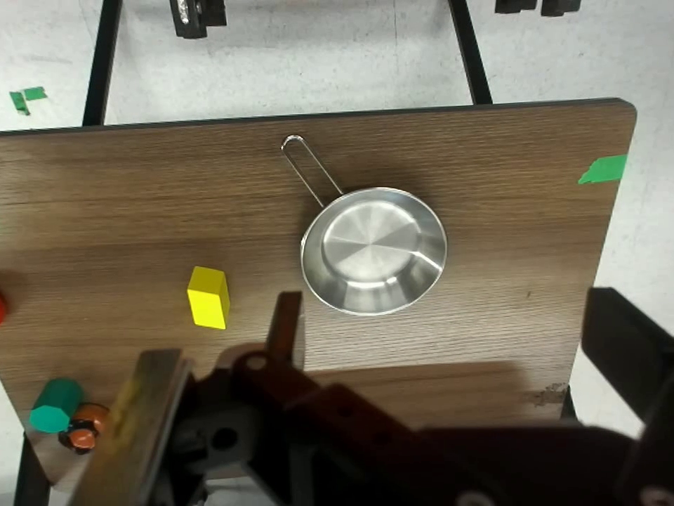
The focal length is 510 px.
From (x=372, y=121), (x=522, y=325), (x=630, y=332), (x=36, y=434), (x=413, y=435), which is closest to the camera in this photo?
(x=413, y=435)

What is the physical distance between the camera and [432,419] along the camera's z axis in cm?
59.8

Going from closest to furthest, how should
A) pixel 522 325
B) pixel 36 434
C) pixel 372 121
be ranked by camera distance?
pixel 372 121, pixel 522 325, pixel 36 434

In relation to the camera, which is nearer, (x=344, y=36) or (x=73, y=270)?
(x=73, y=270)

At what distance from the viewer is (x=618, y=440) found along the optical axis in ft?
0.298

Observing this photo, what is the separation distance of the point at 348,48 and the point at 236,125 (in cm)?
71.1

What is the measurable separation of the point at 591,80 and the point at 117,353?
103.4cm

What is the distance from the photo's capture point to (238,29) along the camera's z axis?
40.54 inches

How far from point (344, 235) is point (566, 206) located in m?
0.211

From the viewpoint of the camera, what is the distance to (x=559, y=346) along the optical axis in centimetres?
55.8

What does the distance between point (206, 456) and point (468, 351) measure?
1.564 feet

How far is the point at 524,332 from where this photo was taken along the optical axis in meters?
0.546

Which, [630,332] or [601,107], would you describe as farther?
[601,107]

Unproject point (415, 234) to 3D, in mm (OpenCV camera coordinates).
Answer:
(75, -18, 484)

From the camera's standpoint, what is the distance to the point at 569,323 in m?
0.544

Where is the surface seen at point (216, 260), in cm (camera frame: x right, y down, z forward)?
(-11.3, 0.7, 49.0)

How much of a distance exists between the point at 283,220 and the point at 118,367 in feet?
0.797

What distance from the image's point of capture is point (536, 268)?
50.9 cm

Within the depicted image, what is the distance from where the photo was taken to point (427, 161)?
17.76 inches

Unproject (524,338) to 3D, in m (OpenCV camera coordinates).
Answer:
(0.202, 0.092, 0.550)

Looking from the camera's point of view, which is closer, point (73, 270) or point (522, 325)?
point (73, 270)

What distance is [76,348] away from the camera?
53.0 centimetres

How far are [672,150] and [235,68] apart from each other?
982mm
